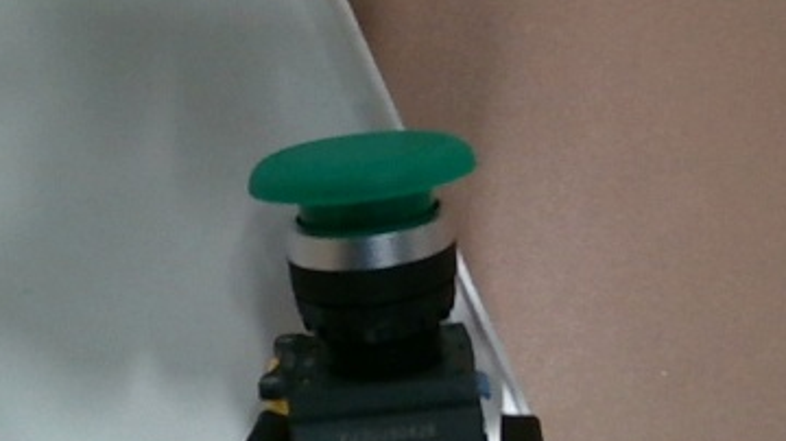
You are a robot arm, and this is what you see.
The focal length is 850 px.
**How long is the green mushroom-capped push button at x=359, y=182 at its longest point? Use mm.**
35

